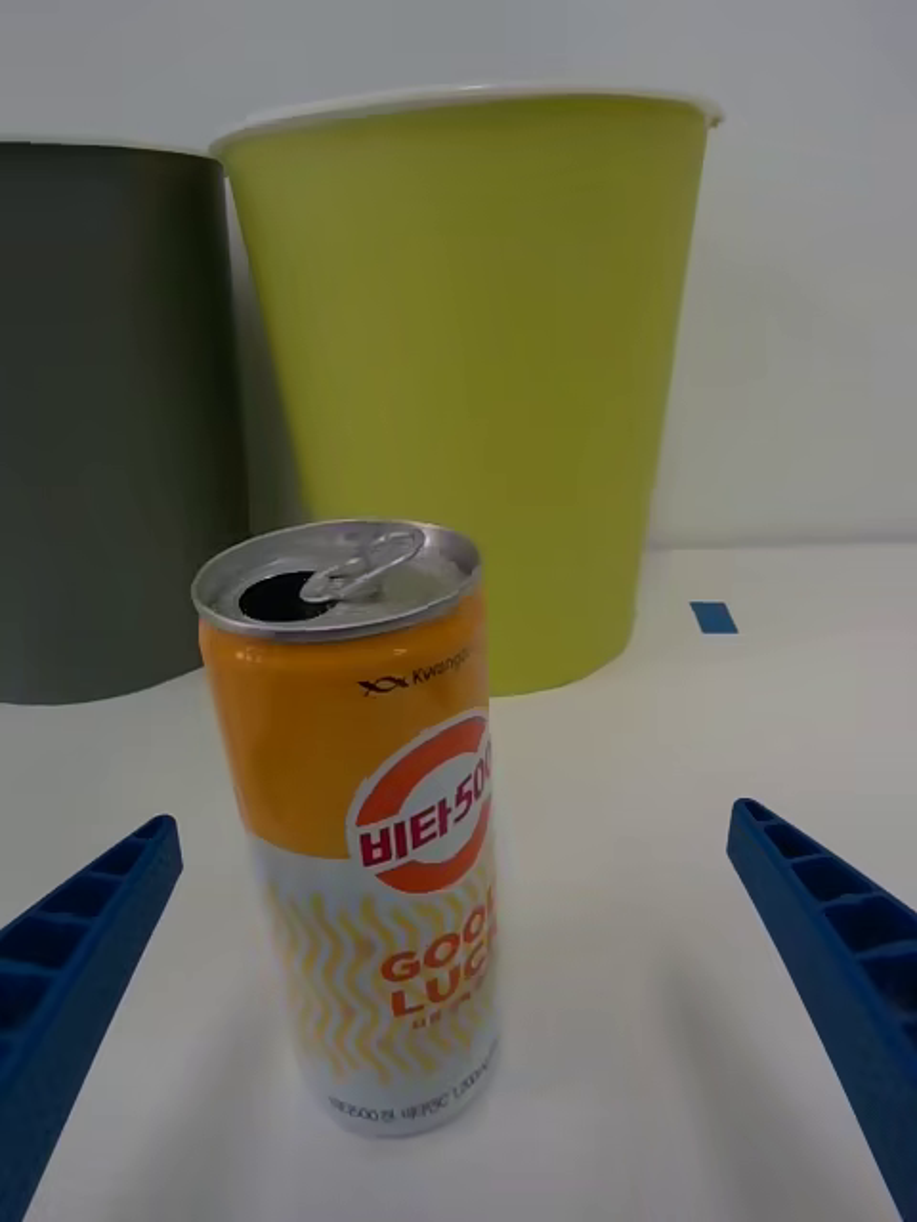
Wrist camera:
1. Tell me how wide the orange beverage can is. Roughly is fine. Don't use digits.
Five centimetres.
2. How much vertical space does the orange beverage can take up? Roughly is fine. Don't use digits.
Thirteen centimetres.
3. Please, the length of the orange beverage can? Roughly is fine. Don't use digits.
Fourteen centimetres.
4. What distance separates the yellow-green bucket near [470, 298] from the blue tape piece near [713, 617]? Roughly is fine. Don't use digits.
Twenty-three centimetres.
